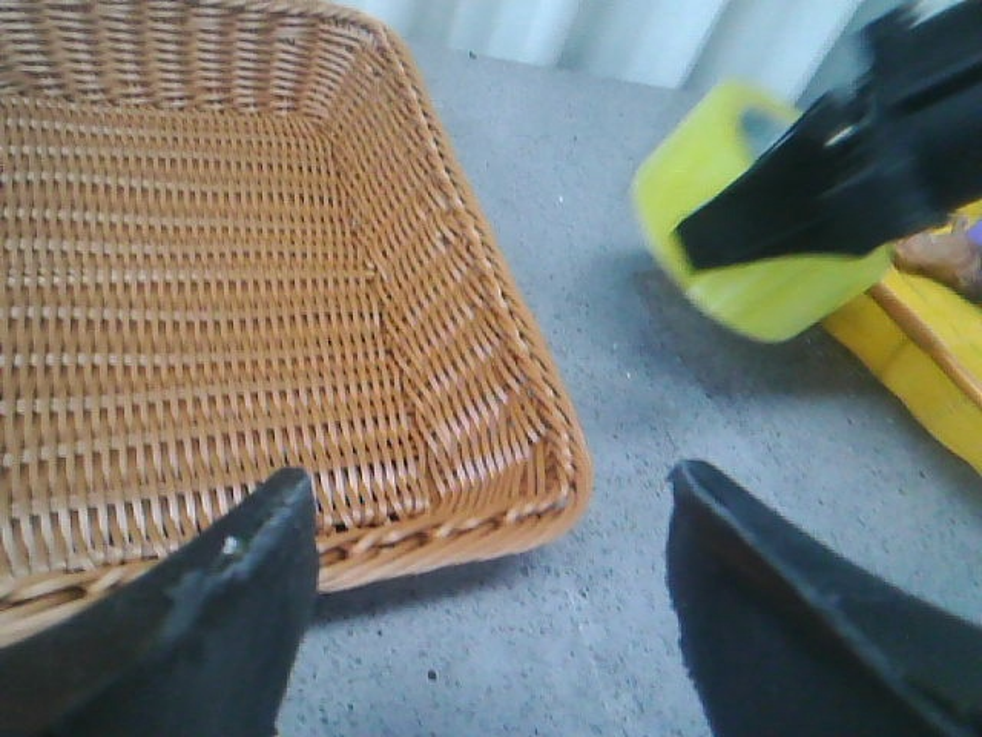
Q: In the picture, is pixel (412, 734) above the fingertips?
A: no
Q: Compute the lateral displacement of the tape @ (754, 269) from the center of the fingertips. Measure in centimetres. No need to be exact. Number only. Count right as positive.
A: 11
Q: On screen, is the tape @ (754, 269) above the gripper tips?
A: yes
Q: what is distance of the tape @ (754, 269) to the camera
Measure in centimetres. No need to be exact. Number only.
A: 31
